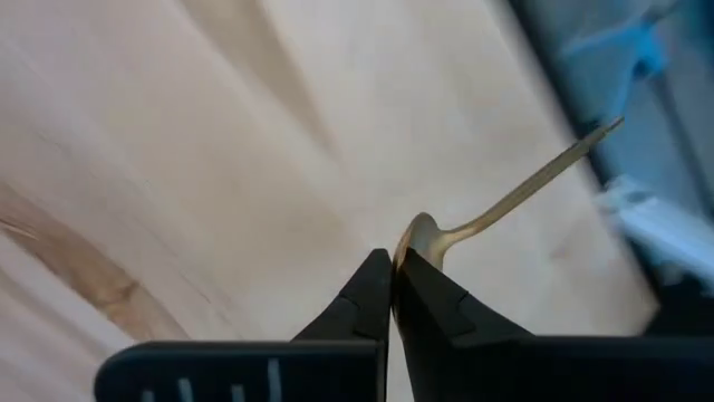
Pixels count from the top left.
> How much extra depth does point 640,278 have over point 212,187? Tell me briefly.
Around 11.4 cm deeper.
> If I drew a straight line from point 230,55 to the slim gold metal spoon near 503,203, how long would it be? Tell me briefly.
Close to 15.3 cm.
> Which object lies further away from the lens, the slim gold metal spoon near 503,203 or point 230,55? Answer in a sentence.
The slim gold metal spoon near 503,203, it's more distant.
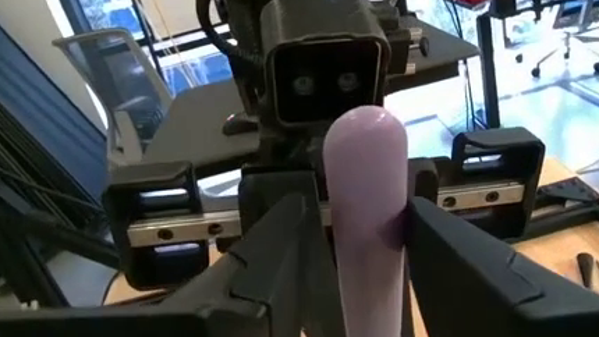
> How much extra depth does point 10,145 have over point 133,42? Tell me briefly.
Around 68.2 cm deeper.
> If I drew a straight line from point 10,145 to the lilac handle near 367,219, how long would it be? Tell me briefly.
Close to 293.4 cm.
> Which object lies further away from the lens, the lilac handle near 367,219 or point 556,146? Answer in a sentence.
Point 556,146, it's more distant.
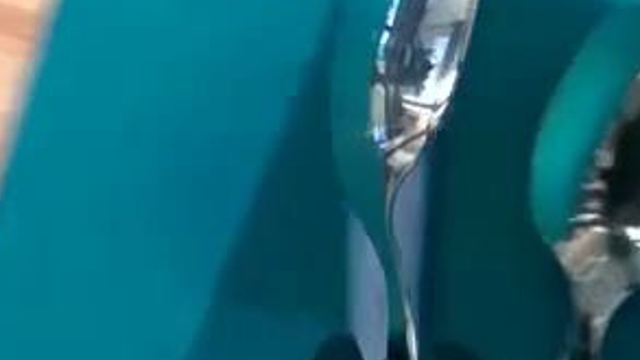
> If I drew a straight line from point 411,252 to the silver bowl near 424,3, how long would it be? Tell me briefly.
Close to 3.2 cm.
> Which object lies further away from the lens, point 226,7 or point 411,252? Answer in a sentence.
Point 226,7, it's more distant.
